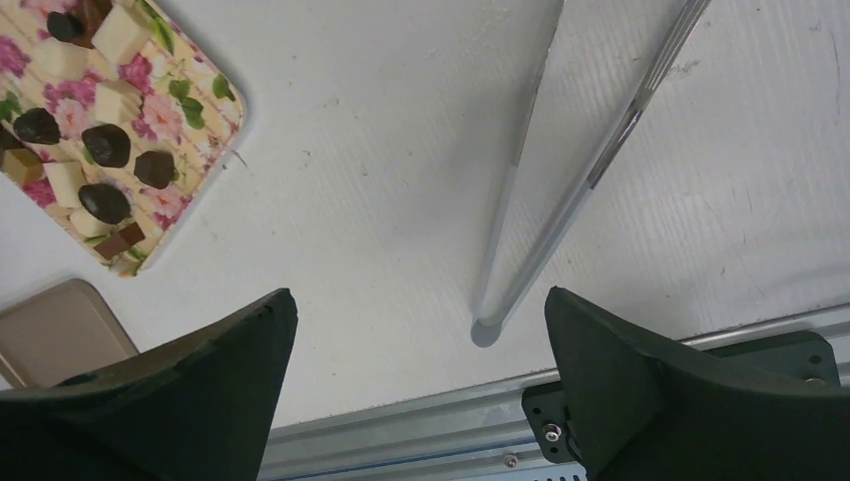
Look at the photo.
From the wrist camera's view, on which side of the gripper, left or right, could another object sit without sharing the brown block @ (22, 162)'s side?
right
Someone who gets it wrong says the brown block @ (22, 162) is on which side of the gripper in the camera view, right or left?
right
